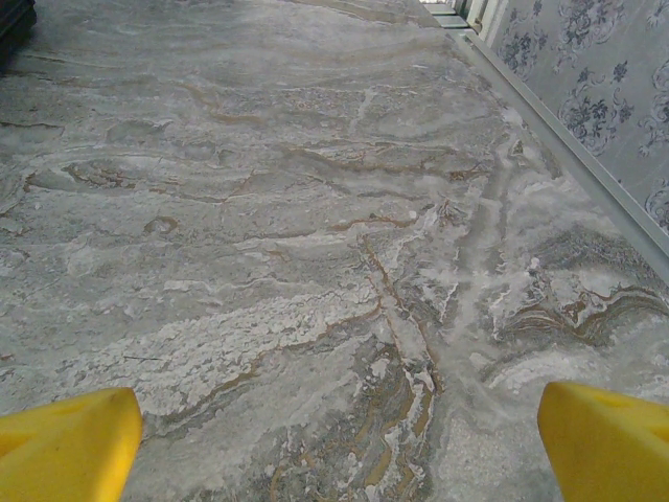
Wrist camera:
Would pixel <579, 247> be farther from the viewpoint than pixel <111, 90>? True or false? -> false
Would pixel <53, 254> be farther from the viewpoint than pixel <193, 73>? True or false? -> false
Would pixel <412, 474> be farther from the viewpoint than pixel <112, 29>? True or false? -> false
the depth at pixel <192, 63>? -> 0.285 meters
